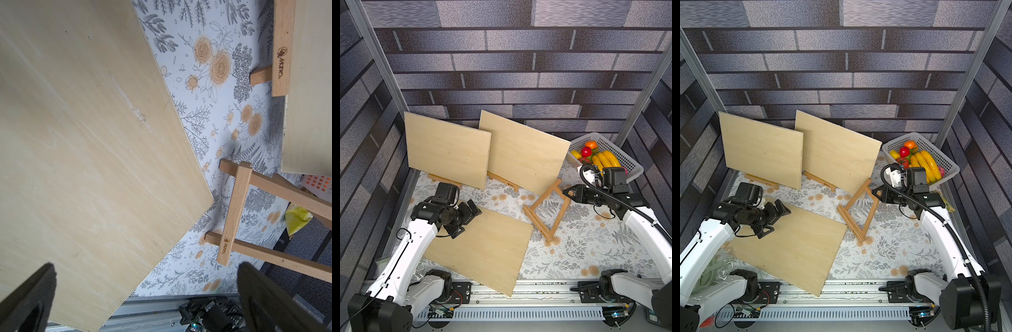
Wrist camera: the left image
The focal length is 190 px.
**to get to the plywood board at 19,129, which way does the gripper go and how far on each axis
Report lengths in cm.**
11.3 centimeters to the left, 3.9 centimeters up and 10.3 centimeters forward.

